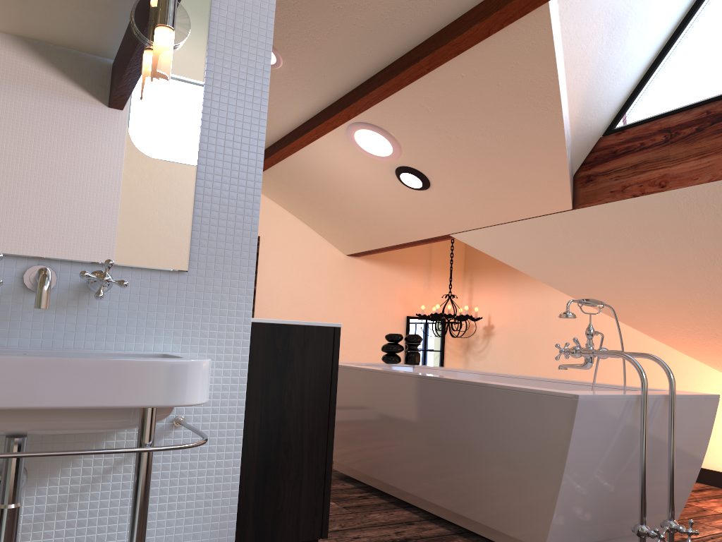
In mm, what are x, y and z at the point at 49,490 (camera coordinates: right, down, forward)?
(-653, 407, 1311)

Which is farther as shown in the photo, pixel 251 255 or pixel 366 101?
pixel 366 101

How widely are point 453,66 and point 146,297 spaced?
198 centimetres

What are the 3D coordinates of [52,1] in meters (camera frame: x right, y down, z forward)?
(-0.67, -0.64, 1.35)

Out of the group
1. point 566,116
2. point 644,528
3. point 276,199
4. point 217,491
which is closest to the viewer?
point 217,491

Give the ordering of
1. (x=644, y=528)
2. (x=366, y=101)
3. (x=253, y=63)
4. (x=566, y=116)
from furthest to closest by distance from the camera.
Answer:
1. (x=366, y=101)
2. (x=566, y=116)
3. (x=644, y=528)
4. (x=253, y=63)

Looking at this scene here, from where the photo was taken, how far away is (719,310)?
3.03 m

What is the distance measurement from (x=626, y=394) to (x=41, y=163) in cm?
195

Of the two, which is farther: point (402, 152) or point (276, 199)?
point (276, 199)

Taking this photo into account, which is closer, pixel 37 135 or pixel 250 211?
pixel 37 135

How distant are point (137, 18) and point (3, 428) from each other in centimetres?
94

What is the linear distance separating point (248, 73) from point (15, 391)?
0.96m

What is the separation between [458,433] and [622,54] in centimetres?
190

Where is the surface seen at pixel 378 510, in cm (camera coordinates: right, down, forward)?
(8, 102, 299)

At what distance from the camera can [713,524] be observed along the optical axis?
3029 millimetres

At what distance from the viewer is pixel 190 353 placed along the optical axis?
57.4 inches

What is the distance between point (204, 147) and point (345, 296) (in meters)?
4.11

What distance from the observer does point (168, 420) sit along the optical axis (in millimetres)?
1429

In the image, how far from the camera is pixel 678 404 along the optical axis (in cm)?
236

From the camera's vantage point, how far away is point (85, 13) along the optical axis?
4.54 ft

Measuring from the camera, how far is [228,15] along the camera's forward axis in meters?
1.57

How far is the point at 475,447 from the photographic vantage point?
254 cm

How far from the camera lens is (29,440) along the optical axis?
4.24 feet
